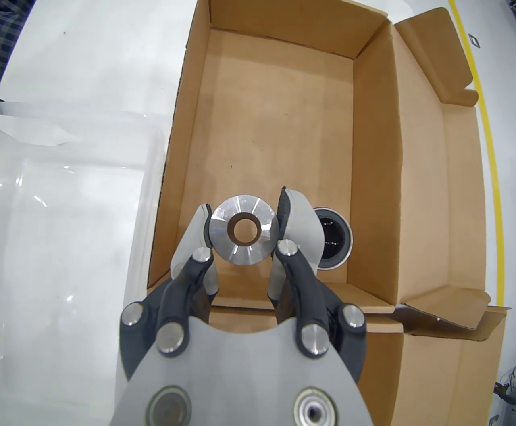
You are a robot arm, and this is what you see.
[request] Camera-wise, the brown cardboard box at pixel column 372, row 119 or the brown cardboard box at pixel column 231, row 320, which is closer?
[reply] the brown cardboard box at pixel column 231, row 320
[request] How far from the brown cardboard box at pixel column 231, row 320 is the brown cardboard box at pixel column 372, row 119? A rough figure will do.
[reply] 10 inches
